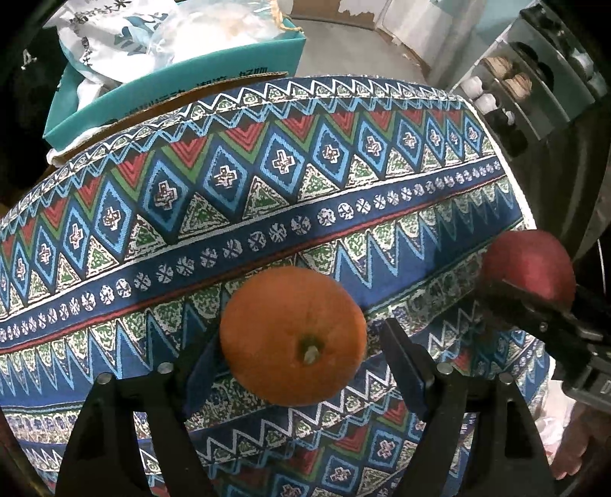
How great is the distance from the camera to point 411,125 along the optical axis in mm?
160

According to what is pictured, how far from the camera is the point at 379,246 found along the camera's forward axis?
148 mm

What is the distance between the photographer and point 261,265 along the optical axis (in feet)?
0.423

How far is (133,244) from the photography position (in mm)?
107

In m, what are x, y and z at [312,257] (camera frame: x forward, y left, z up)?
(0.136, -0.005, 0.001)

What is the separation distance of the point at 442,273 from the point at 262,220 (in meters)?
0.134

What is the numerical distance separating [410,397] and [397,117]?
7.59 inches

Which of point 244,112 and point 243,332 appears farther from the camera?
point 244,112

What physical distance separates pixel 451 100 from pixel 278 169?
0.699 ft

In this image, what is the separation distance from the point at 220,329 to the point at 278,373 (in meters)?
0.030

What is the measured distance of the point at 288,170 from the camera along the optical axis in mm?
137

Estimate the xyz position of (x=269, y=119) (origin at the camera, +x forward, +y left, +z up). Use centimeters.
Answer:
(12.9, 2.2, 8.7)

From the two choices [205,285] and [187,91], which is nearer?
[205,285]

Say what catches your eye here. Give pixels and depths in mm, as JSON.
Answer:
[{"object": "orange", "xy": [293, 335], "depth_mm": 78}, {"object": "teal box", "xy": [183, 77], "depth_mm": 175}, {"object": "patterned worktop", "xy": [267, 214], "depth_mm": 132}]

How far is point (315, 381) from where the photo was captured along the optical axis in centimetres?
7.7

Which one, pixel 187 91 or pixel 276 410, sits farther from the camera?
pixel 187 91

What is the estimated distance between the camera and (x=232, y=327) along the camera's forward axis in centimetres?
8.5

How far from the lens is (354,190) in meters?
0.148
